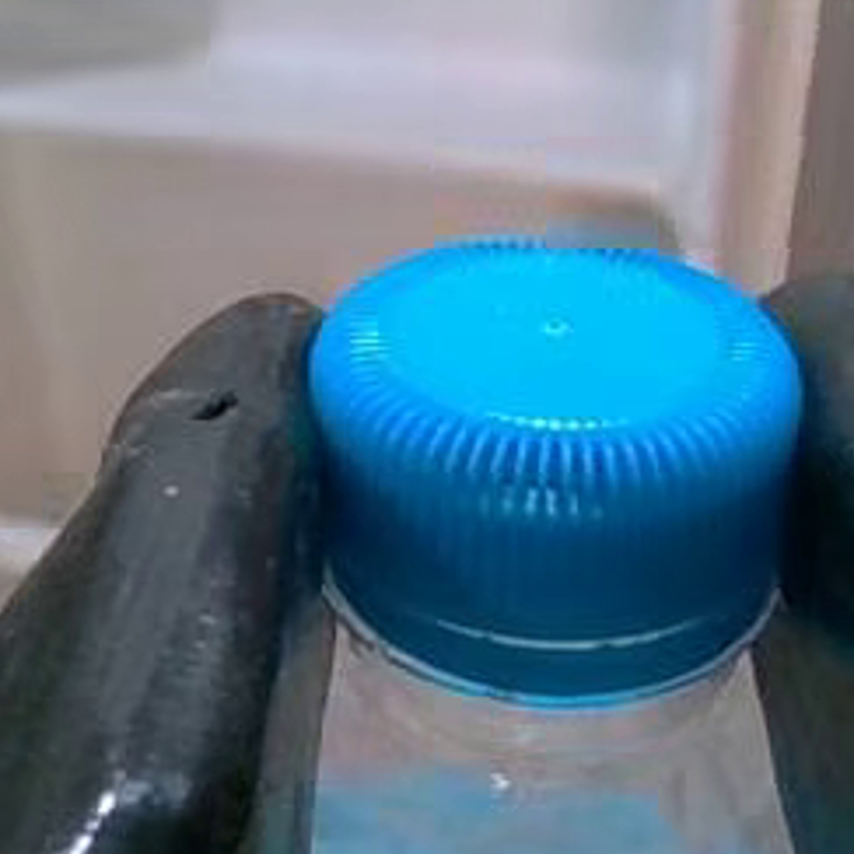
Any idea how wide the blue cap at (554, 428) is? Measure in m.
0.027
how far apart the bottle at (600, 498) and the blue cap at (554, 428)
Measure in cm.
0.5
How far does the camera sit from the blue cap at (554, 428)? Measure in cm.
7.8
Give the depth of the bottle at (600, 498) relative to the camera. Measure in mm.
76
